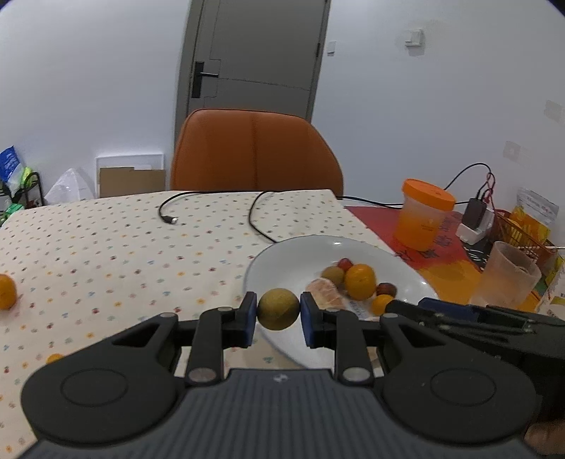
Taking 0.6 m as the threshold, is point (279, 93) beyond it from the camera?
(1) Yes
(2) No
Answer: 1
depth of point (501, 196) relative to point (213, 329), how much more
(1) 0.821 m
(2) 0.498 m
Answer: 2
Find the depth of point (352, 184).
(1) 0.749 m
(2) 1.328 m
Answer: 2
How far away from the viewer does point (373, 172) sit?
(1) 0.650 m
(2) 1.172 m
(3) 0.361 m
Answer: 2
How far away does point (297, 22) sit from the point where this was shot?
(1) 3.143 m
(2) 1.277 m
(3) 2.003 m
(4) 4.930 m
Answer: 2
what is distance between point (213, 329) and point (279, 93)
(1) 7.205 m
(2) 1.708 m
(3) 14.798 m
(4) 3.508 m
Answer: 2
